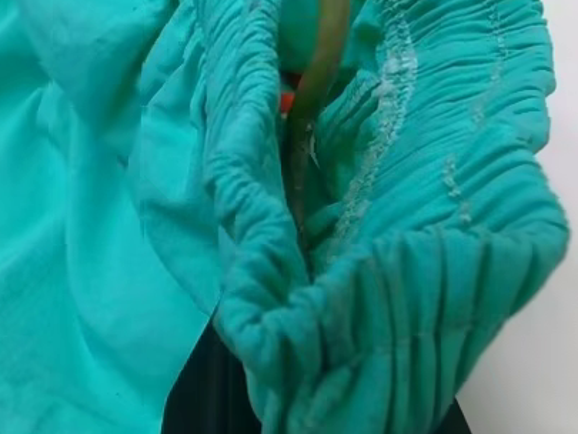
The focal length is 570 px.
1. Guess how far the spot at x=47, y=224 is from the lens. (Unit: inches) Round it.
5in.
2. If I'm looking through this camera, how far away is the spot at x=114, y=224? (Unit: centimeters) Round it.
12cm.
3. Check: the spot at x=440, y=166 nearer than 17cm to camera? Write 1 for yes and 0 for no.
1
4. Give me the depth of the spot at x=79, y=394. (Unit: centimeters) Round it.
11cm.
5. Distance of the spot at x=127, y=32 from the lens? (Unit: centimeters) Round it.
12cm.
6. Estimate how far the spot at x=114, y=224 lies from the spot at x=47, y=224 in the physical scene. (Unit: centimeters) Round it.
2cm.
